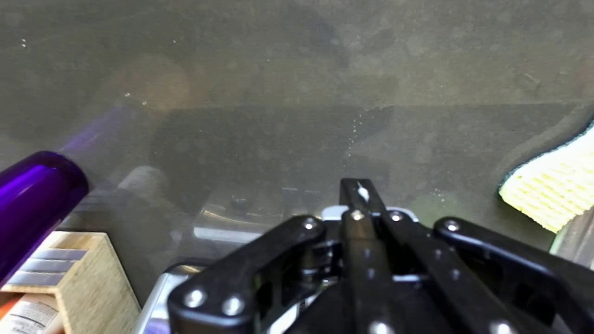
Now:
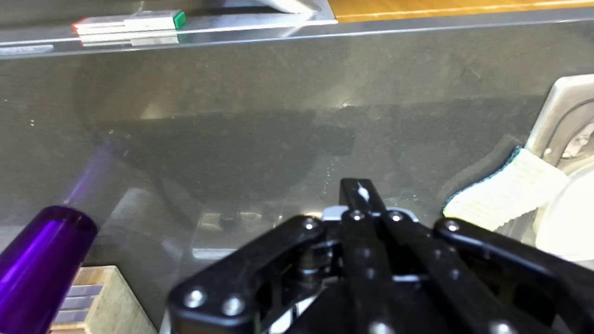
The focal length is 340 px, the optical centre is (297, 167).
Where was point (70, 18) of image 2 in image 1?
out of view
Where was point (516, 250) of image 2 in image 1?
on the gripper
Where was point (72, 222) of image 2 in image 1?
[62, 172]
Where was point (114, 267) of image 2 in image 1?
[104, 234]
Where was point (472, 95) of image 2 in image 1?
[548, 24]
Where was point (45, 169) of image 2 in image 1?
[37, 104]
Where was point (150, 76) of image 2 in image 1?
out of view
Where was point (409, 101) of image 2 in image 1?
[463, 31]
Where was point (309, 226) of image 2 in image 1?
on the gripper
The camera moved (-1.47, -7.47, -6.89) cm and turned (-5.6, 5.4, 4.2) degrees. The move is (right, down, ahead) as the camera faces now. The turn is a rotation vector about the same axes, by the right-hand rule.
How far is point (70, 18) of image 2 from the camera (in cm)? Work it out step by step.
Match in image 1: out of view, so can't triangulate
Depth ~ 36.3 cm
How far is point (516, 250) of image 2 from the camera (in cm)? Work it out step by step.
Match in image 1: it moves with the camera, so can't triangulate
Depth ~ 10.6 cm
